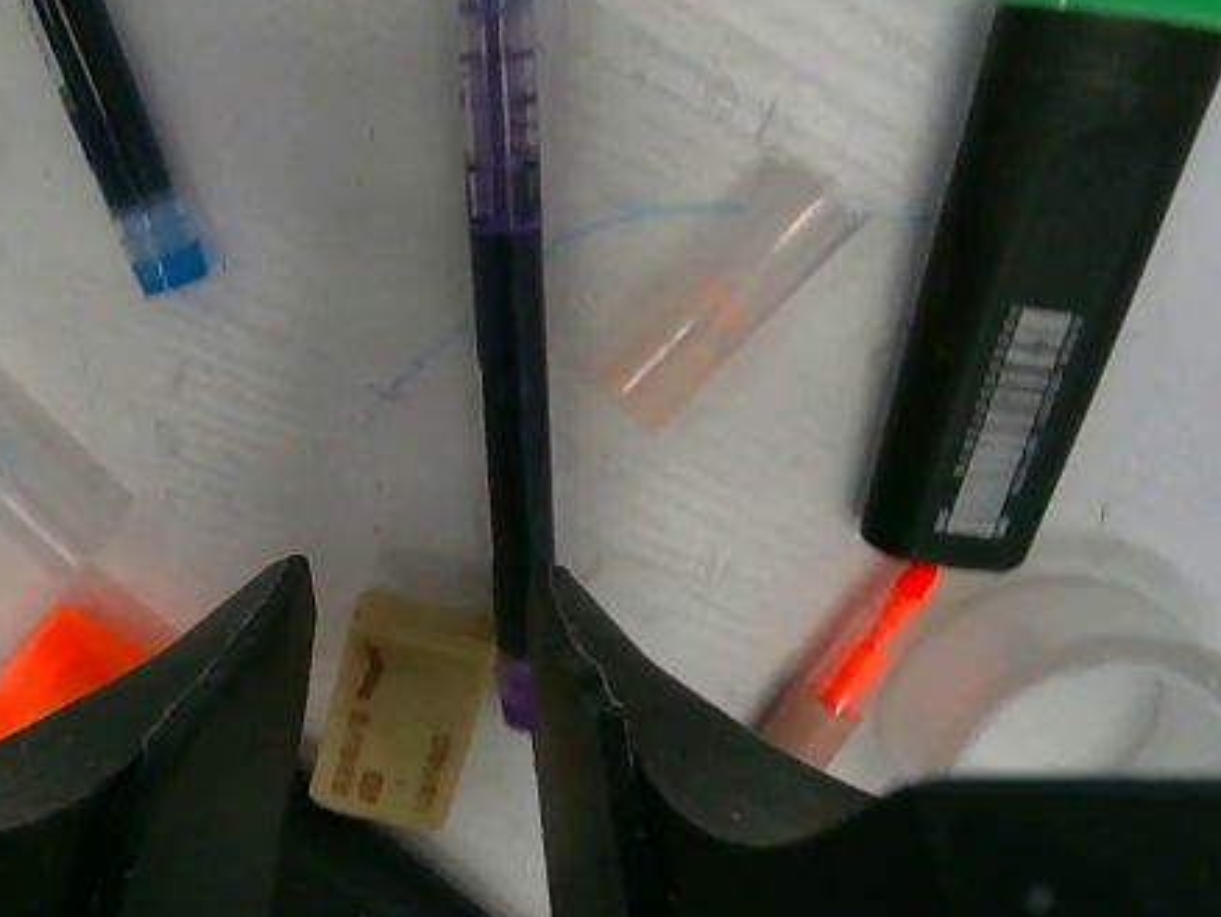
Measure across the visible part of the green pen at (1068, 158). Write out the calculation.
Physical size ~ 2.6 cm
Opposite edges: (968, 125), (1171, 193)
Apparent size = sqrt((1171 - 968)**2 + (193 - 125)**2) = 214 px
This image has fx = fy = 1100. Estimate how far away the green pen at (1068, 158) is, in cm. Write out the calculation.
Depth = focal length * physical size / apparent size = 1100 * 2.6 / 214 = 13.4 cm
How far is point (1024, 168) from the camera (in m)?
0.131
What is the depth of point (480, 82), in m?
0.136
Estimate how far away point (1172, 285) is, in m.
0.149
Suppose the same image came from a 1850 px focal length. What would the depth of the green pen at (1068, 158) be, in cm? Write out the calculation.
Depth = focal length * physical size / apparent size = 1850 * 2.6 / 214 = 22.5 cm
